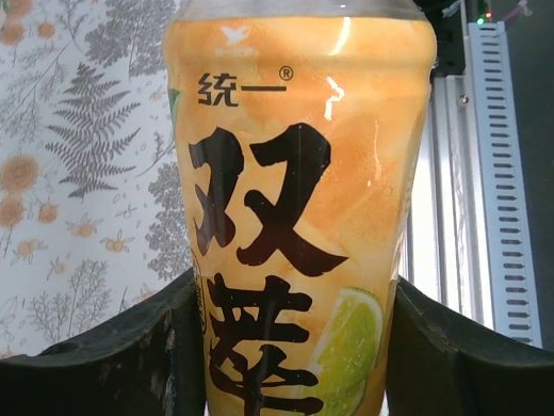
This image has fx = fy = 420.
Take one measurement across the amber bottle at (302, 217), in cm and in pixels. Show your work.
Physical span ≈ 4.9 cm
Opposite edges: (185, 217), (406, 217)
Span in the image = 406 - 185 = 221 px
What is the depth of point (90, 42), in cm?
46.4
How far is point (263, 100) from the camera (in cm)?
7.2
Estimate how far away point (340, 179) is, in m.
0.08
